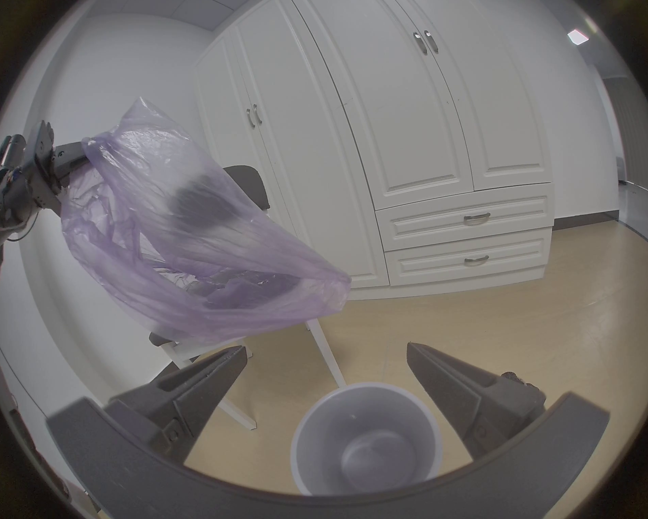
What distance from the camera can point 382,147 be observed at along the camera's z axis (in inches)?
22.41

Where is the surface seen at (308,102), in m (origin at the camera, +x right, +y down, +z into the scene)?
(-0.063, -0.640, 0.571)

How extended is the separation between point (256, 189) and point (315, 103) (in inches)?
16.87

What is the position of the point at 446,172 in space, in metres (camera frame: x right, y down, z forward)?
(0.446, -0.317, 0.521)

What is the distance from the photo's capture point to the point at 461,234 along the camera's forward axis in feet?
1.907

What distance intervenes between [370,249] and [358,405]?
0.605 m

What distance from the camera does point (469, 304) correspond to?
0.605 m

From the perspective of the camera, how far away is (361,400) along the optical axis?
0.280 meters

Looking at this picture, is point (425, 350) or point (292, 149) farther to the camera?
point (292, 149)

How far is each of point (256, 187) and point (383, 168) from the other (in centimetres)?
48.3

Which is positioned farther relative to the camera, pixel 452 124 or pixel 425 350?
pixel 452 124

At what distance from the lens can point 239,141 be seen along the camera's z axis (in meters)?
0.752

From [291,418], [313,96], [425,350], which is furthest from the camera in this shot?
[313,96]

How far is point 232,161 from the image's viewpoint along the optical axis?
0.820 meters

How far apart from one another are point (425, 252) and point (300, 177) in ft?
2.065

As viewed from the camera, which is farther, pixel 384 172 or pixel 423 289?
pixel 423 289

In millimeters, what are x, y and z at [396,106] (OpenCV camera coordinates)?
(261, -549, 479)

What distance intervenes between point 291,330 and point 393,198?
77.6cm

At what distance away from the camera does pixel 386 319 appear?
73.6cm

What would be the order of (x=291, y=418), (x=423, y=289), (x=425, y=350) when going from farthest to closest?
(x=423, y=289), (x=291, y=418), (x=425, y=350)

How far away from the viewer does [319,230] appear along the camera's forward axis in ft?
2.686

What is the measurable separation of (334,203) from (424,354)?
72.3 centimetres

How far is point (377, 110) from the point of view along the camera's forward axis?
51.1 cm
